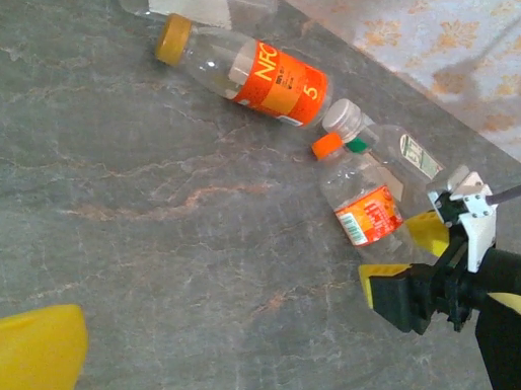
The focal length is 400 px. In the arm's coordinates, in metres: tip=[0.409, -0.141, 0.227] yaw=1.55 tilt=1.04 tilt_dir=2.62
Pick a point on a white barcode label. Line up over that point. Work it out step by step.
White barcode label: pixel (353, 228)
Where the gripper would land: (71, 329)
Error right in the picture ≈ 0.228 m
Error up in the picture ≈ 0.093 m
Picture right, in the arm's axes = (cos(yaw), sin(yaw)) = (cos(1.55), sin(1.55)) = (0.021, 1.000)
Picture up, in the arm's axes = (-sin(yaw), cos(yaw)) = (-1.000, 0.021)
Move = error right * picture right + error up * picture up = 0.228 * (0.021, 1.000) + 0.093 * (-1.000, 0.021) = (-0.088, 0.230) m
Target = tip + move = (0.409, -0.141) + (-0.088, 0.230) = (0.321, 0.089) m
Length of the move = sqrt((-0.088)^2 + 0.230^2) = 0.246 m
Lined up before moving (within 0.02 m)? 0.246 >= 0.02, so no
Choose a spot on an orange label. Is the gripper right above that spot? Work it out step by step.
Orange label: pixel (283, 88)
Where the gripper would land: (71, 329)
Error right in the picture ≈ 0.123 m
Error up in the picture ≈ 0.196 m
Picture right, in the arm's axes = (cos(yaw), sin(yaw)) = (cos(1.55), sin(1.55)) = (0.021, 1.000)
Picture up, in the arm's axes = (-sin(yaw), cos(yaw)) = (-1.000, 0.021)
Move = error right * picture right + error up * picture up = 0.123 * (0.021, 1.000) + 0.196 * (-1.000, 0.021) = (-0.193, 0.127) m
Target = tip + move = (0.409, -0.141) + (-0.193, 0.127) = (0.216, -0.014) m
Length of the move = sqrt((-0.193)^2 + 0.127^2) = 0.231 m
Lined up (within 0.02 m)? 0.231 >= 0.02, so no
